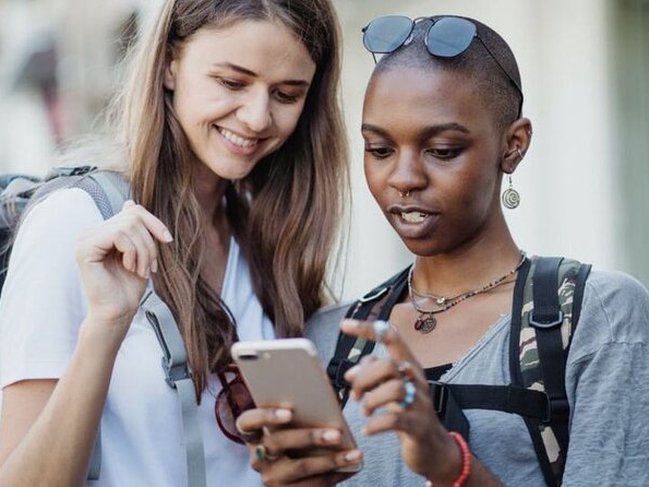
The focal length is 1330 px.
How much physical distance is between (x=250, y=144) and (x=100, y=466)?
36.3 inches

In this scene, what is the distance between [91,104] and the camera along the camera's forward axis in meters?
14.5

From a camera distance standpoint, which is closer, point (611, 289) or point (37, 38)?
point (611, 289)

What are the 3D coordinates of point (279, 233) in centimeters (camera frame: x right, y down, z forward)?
(-13, -3, 376)

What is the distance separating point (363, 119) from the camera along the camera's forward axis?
3.15 m

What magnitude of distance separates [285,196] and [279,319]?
1.38ft

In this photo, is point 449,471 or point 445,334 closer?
point 449,471

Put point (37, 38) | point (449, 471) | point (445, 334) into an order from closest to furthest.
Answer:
point (449, 471) < point (445, 334) < point (37, 38)

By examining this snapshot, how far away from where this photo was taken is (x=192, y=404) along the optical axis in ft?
10.6

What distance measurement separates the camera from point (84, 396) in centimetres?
295

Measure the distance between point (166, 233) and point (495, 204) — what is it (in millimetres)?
787

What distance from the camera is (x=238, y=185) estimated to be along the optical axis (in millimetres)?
3875

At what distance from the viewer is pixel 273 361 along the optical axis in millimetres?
2517

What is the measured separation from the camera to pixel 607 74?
21.0 ft

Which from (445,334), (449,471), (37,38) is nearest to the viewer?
(449,471)

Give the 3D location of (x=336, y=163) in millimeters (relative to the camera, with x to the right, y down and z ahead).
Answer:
(35, -232, 3860)

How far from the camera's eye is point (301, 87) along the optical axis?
11.6ft

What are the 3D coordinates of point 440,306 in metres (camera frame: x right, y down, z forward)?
(0.28, 0.15, 3.23)

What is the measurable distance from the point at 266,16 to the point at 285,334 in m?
0.84

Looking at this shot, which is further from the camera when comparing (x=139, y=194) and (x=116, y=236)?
(x=139, y=194)

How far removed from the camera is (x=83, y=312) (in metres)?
3.20

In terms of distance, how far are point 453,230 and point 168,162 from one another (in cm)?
89

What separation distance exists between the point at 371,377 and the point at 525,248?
184 inches
